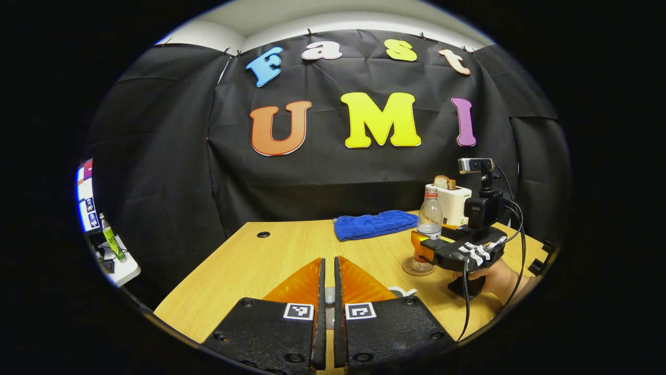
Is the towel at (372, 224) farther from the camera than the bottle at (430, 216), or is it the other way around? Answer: The towel.
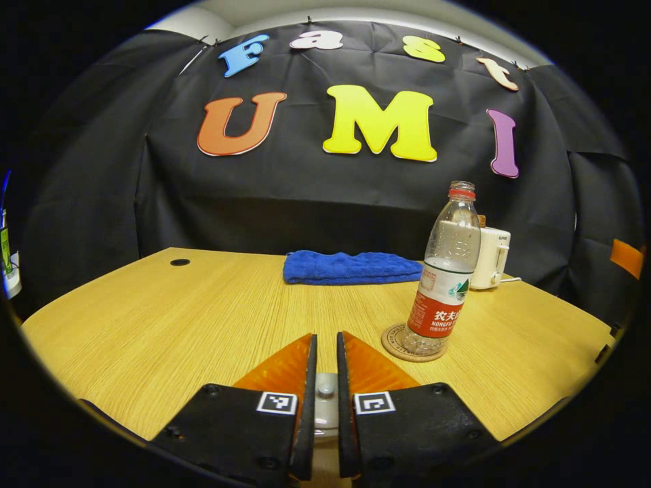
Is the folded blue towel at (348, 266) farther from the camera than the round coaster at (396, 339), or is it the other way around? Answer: The folded blue towel.
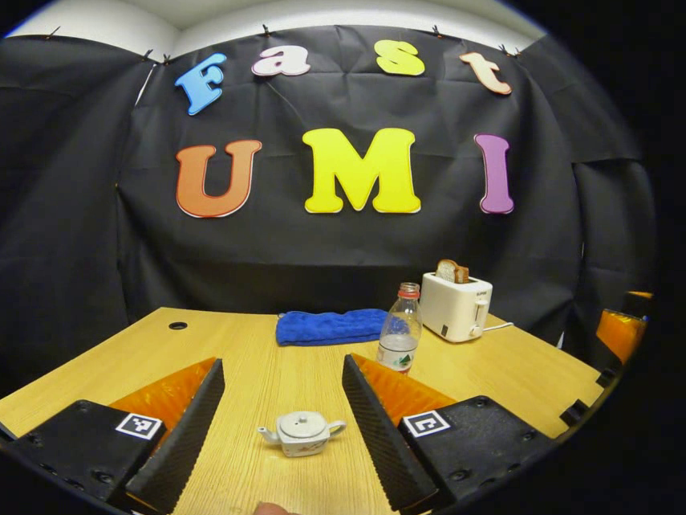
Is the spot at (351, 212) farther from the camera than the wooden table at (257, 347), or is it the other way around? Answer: The spot at (351, 212).
